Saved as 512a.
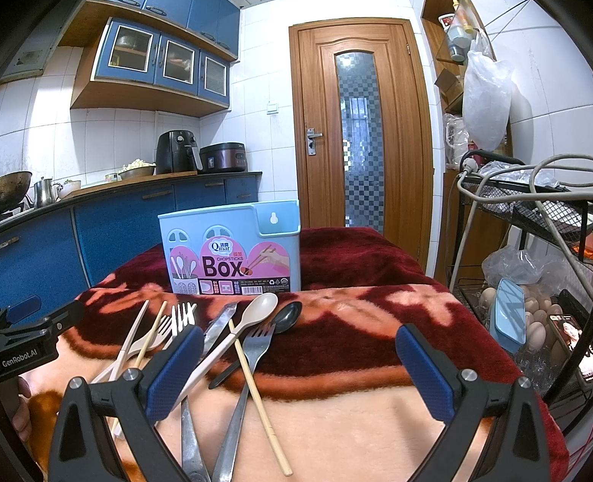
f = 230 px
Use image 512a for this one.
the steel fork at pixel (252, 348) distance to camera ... 6.7 in
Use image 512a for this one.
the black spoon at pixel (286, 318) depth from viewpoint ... 8.1 in
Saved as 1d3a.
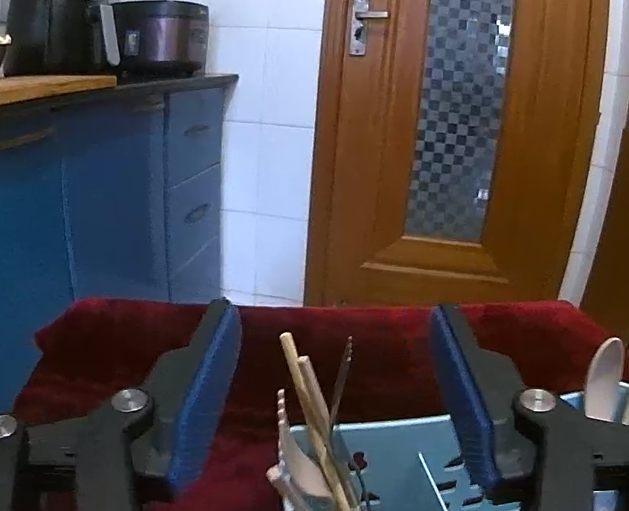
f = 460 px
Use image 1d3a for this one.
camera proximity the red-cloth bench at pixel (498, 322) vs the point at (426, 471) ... the point at (426, 471)
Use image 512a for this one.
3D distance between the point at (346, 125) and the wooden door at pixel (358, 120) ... 3.4 in
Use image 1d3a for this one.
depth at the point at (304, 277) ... 61.3 in
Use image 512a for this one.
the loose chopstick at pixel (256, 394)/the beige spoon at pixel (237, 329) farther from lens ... the beige spoon
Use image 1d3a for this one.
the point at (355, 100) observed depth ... 51.0 in
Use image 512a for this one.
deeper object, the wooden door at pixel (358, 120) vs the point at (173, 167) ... the wooden door at pixel (358, 120)
